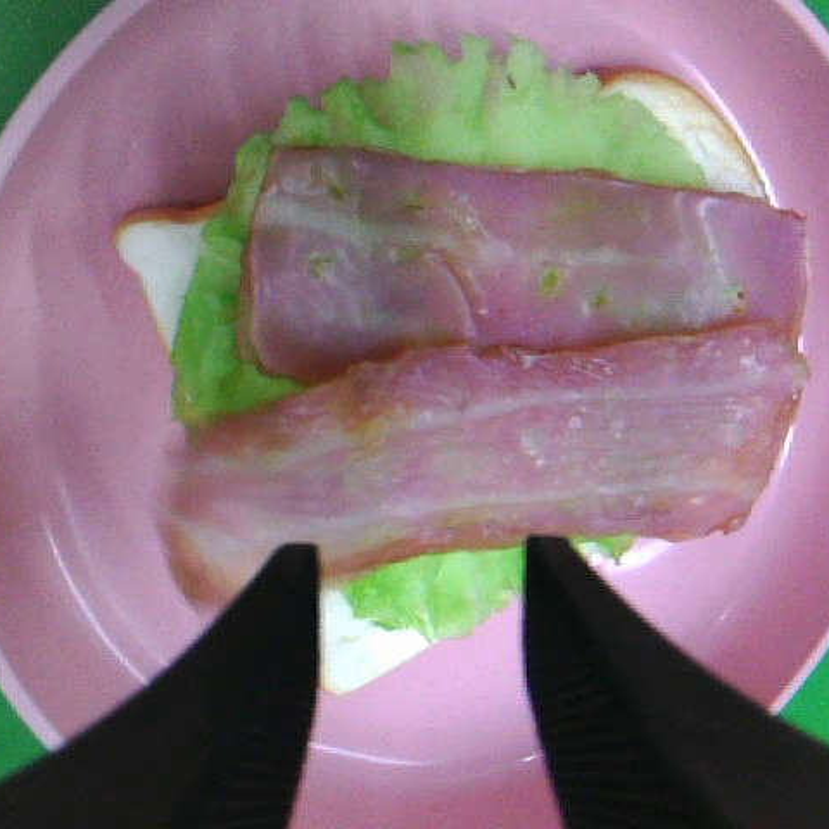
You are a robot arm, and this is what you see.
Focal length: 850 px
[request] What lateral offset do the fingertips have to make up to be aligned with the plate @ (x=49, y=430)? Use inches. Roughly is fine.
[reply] 3 inches left.
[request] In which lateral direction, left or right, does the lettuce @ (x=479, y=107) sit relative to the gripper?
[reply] Right.
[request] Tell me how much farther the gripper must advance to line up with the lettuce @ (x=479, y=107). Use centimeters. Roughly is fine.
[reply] 6 centimeters.
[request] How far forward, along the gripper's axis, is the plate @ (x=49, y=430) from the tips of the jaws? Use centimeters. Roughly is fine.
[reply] 5 centimeters.
